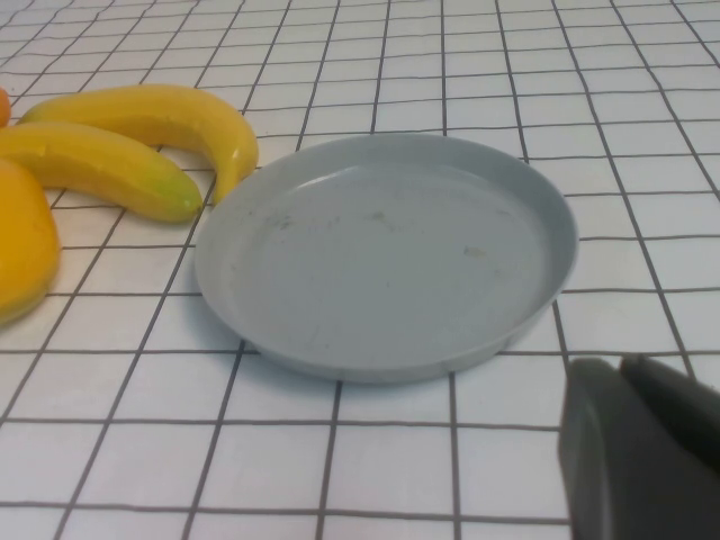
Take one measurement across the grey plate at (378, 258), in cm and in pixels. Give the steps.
Actual span ≈ 18.4 cm
Edge pixels: (196, 265), (576, 251)
Span in pixels = √((576 - 196)² + (265 - 251)²) = 380 px
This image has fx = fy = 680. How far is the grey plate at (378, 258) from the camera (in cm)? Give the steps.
Depth = focal length × actual span / span in pixels = 680 × 18.4 / 380 = 32.9 cm
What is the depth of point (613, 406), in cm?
9.5
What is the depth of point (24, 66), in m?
0.596
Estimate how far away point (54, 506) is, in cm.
26.3
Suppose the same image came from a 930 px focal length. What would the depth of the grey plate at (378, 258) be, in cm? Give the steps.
Depth = focal length × actual span / span in pixels = 930 × 18.4 / 380 = 45.0 cm
